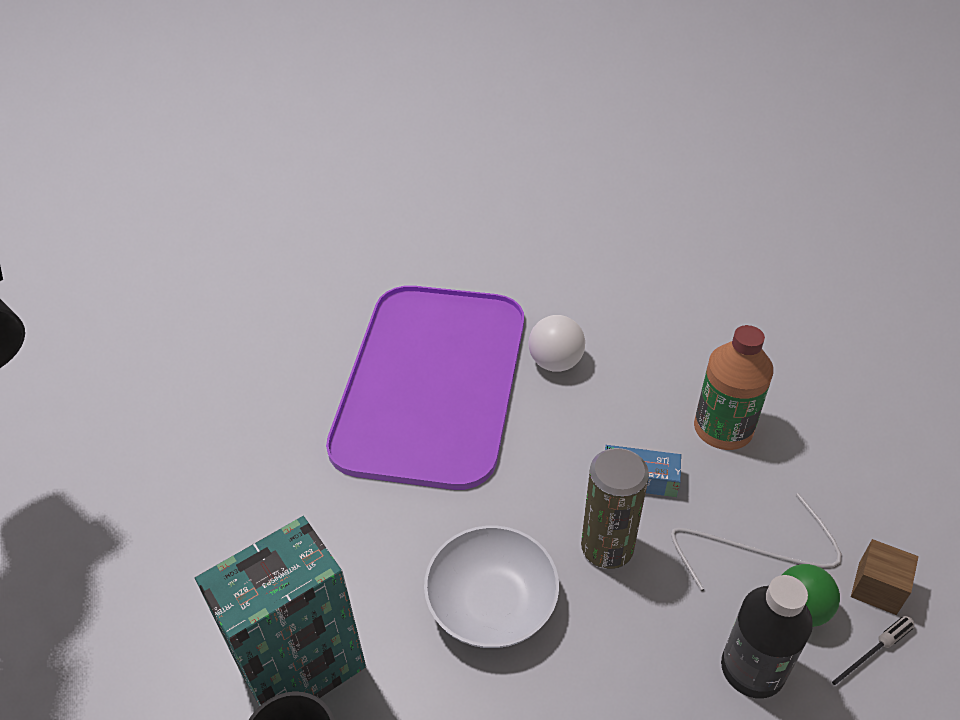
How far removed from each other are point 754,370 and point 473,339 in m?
0.350

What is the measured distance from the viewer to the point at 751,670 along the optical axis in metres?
0.775

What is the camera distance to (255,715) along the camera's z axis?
0.693m

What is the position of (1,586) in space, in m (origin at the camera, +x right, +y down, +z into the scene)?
(-0.474, 0.224, 0.896)

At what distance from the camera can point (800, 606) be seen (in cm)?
71.6

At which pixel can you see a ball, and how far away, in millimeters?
(556, 343), 1033 millimeters

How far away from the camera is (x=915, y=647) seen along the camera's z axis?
83.6cm

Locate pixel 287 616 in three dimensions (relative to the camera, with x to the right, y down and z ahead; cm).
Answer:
(-14.8, 19.8, 69.8)

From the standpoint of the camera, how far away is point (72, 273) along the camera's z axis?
121.9cm

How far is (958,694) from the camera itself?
31.70 inches

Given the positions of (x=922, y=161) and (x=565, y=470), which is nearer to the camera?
(x=565, y=470)

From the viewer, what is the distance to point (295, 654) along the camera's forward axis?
740 mm

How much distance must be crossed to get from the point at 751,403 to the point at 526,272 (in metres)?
0.380

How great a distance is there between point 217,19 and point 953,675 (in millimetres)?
1589

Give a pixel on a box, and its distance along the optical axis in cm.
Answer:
(285, 614), 69.4 cm

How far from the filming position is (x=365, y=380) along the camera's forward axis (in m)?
1.072

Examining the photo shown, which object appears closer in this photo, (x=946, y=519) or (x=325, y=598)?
(x=325, y=598)

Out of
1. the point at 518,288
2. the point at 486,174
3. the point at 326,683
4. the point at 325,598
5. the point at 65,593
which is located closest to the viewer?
the point at 325,598

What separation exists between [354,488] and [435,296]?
30.7 cm
